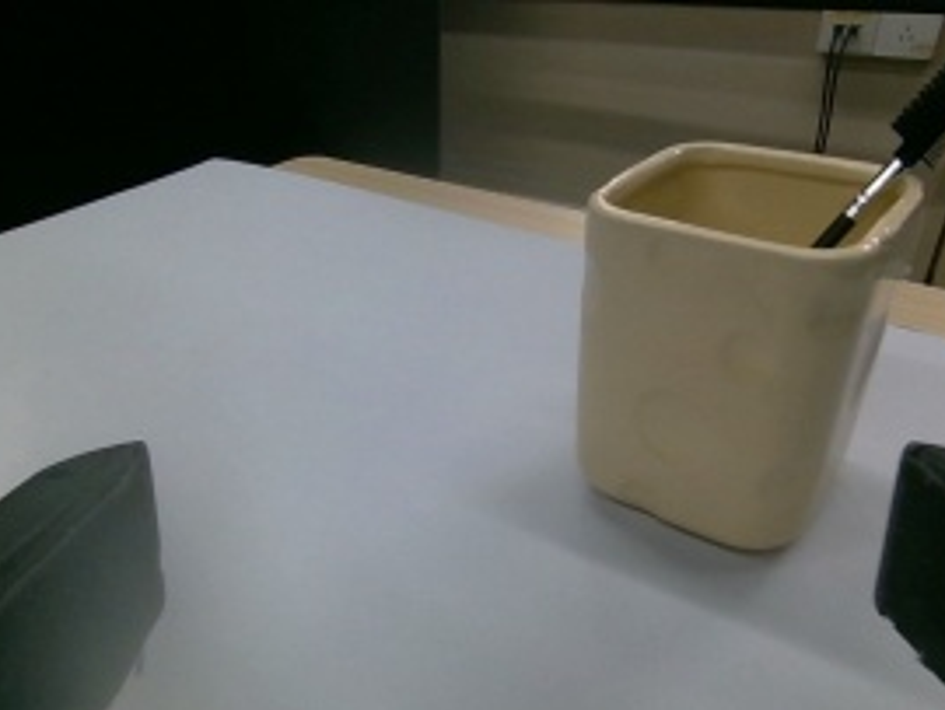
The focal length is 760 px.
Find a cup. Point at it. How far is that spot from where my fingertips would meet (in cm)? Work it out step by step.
Where the fingertips would meet: at (510, 462), depth: about 11.2 cm
Cup: at (733, 316), depth: about 20.4 cm
Forward = object depth - fingertip depth = 20.4 - 11.2 = 9.2 cm
Right of the fingertips: about 6.7 cm
Down from the fingertips: about -3.4 cm
Total distance = sqrt(forward^2 + right^2 + down^2) = sqrt(9.2^2 + 6.7^2 + (-3.4)^2) = 11.9 cm
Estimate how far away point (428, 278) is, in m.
0.438
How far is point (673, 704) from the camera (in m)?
0.208
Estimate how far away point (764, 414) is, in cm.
21.3
